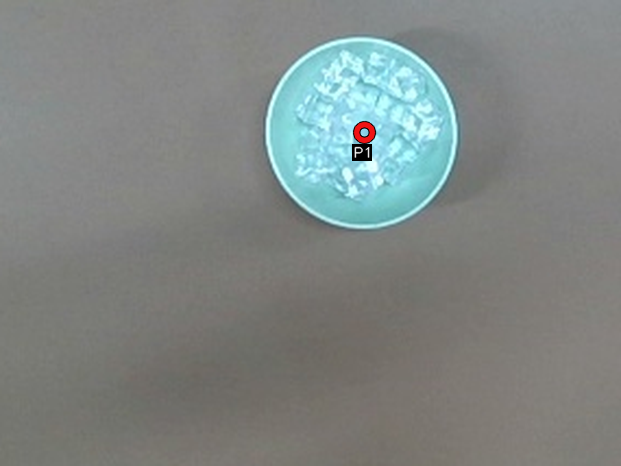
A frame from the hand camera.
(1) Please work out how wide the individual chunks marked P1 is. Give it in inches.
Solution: 3.6 inches
